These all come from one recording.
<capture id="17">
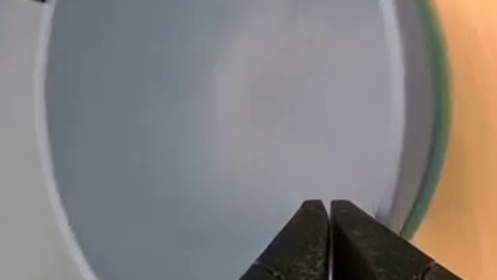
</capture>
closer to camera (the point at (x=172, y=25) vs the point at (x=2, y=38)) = the point at (x=172, y=25)
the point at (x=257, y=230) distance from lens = 16.8 cm
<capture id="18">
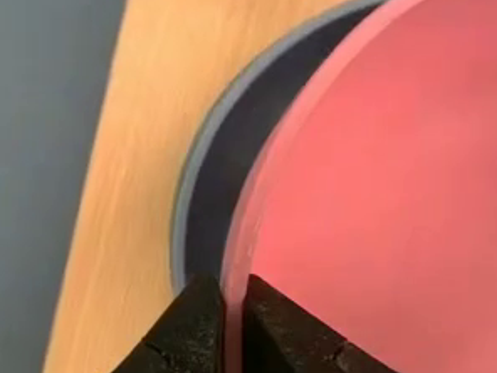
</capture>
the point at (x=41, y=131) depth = 23.5 cm
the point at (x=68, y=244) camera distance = 24.2 cm
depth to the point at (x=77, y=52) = 23.8 cm
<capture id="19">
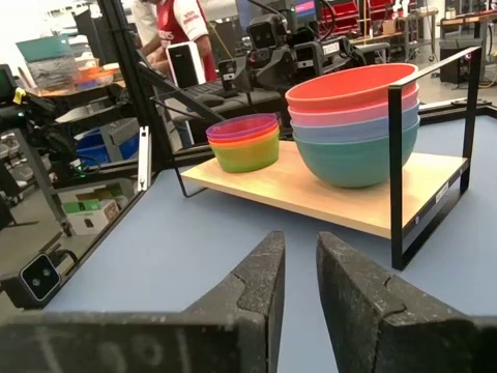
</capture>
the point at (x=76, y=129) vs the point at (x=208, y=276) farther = the point at (x=76, y=129)
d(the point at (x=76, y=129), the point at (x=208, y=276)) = 68.5 cm
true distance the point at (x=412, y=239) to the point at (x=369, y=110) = 15.3 cm
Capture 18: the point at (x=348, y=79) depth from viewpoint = 11.8 cm
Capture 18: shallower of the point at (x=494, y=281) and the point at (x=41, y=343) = the point at (x=494, y=281)
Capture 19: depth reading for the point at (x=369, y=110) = 31.5 cm
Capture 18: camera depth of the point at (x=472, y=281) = 14.7 cm
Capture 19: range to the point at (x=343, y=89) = 43.2 cm
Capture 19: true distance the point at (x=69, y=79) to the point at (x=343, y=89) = 232.5 cm
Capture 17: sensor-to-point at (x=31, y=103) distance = 34.4 cm
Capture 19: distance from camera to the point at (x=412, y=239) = 35.7 cm
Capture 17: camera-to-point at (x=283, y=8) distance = 16.8 cm
